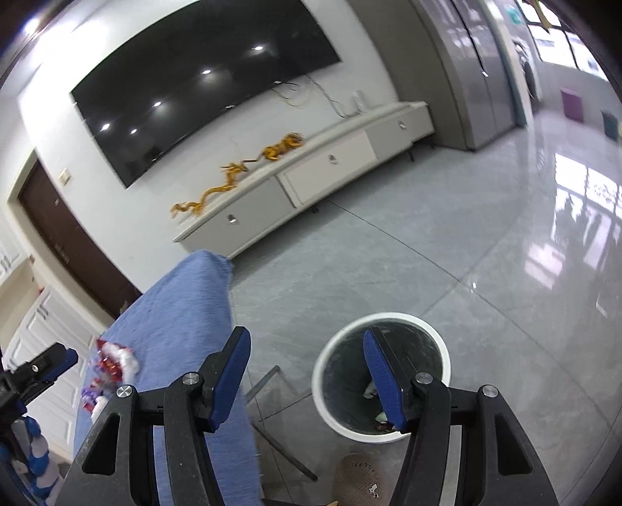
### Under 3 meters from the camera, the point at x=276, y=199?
yes

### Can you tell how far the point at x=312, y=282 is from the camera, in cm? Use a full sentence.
The distance from the camera to the point at x=312, y=282 is 104 centimeters.

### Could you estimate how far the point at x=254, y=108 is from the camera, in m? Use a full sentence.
Looking through the camera, the point at x=254, y=108 is about 1.18 meters away.

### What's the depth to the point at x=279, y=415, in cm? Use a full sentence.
The point at x=279, y=415 is at a depth of 66 centimeters.

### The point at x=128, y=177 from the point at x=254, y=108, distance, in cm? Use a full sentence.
The segment joining the point at x=128, y=177 and the point at x=254, y=108 has a length of 86 centimeters.

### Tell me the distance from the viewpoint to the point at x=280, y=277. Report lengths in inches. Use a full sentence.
From the lens, the point at x=280, y=277 is about 46 inches away.

